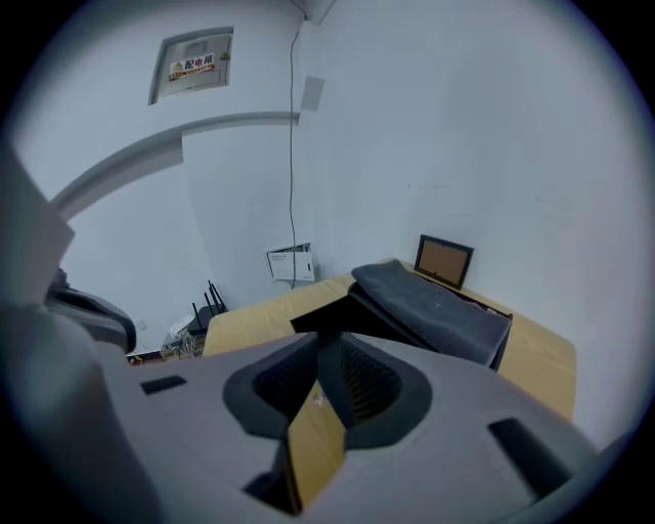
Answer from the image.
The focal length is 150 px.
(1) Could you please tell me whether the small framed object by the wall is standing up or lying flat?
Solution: Standing up, leaning back slightly
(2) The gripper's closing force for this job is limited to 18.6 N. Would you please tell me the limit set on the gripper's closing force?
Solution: The gripper's closing force is limited to 18.6 N.
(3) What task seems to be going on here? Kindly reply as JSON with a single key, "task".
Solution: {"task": "handling a dark, folded fabric-like item on a wooden table"}
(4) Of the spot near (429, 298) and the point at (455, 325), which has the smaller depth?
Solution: the point at (455, 325)
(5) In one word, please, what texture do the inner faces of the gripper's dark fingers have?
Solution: Ridged
